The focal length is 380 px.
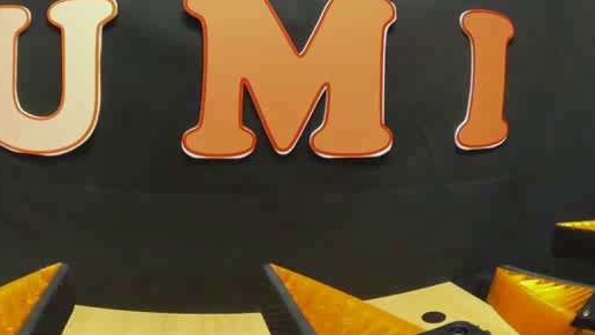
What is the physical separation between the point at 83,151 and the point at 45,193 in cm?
12.5

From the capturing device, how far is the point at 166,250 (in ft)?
2.137

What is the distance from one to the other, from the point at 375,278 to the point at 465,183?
294mm

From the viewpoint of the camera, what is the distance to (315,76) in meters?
0.627

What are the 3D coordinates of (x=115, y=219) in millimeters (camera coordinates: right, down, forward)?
(-321, 117, 608)

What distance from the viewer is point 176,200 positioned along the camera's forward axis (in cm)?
63.3

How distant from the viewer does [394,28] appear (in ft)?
2.105

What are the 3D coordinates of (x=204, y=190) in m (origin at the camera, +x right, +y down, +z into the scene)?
(-0.164, 0.048, 0.643)

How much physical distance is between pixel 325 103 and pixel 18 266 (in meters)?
0.705

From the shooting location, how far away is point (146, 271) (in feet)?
2.140

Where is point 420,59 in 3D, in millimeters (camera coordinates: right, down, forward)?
(250, -216, 661)

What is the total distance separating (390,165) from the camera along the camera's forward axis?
71.0 centimetres

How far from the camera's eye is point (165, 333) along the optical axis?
62.3 cm

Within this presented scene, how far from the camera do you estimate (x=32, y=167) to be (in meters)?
0.541

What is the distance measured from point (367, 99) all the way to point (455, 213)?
14.52 inches

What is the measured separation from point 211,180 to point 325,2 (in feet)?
1.376

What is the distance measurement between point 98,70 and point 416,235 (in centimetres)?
73.4

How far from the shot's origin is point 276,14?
59.6 centimetres
